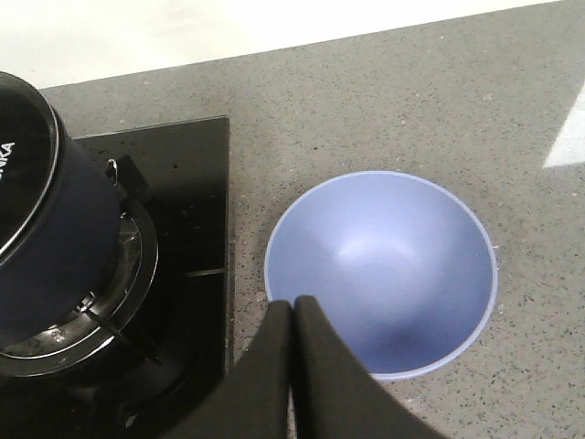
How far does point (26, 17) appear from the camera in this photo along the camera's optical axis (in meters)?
0.477

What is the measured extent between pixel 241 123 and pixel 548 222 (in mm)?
313

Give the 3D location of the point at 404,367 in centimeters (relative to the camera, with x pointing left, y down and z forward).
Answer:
(-6.5, 9.4, 26.9)

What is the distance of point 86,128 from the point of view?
0.517 metres

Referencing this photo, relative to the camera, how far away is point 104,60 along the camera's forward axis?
53.7cm

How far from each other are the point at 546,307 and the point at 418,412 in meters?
0.125

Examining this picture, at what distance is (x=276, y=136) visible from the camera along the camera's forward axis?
0.474m

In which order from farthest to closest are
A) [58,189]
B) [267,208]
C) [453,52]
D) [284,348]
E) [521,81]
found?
[453,52] > [521,81] > [267,208] > [58,189] > [284,348]

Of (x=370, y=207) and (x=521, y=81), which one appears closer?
(x=370, y=207)

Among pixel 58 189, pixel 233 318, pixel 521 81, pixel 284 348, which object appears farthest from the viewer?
pixel 521 81

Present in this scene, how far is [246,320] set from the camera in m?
0.365

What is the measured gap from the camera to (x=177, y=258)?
400 millimetres

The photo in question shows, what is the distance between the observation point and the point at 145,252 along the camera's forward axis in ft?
1.311

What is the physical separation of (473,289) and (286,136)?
0.836ft

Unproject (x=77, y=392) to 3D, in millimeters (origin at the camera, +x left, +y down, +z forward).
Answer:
(168, 140, 345)

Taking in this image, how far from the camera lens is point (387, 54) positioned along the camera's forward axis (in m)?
0.520

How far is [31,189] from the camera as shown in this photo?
10.31 inches

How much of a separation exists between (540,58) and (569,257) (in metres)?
0.240

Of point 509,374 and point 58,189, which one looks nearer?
point 58,189

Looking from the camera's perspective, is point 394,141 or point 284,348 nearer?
point 284,348

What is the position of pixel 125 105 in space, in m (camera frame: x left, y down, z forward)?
(0.202, -0.123, 0.532)

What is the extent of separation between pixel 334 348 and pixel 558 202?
368mm

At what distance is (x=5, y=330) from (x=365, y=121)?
356mm
